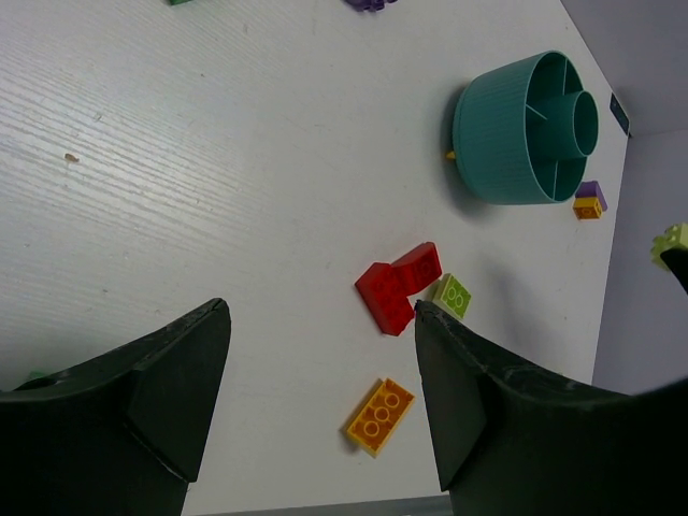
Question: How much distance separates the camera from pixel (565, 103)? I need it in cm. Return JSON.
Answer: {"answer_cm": 39.1}

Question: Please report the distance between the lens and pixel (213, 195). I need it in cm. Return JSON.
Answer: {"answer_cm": 29.5}

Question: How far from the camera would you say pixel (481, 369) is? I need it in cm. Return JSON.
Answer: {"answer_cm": 8.5}

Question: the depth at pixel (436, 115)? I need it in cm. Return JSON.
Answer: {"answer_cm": 44.5}

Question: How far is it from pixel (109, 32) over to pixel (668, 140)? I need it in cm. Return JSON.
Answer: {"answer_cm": 99.9}

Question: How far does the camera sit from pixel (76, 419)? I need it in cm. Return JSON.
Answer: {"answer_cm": 6.3}

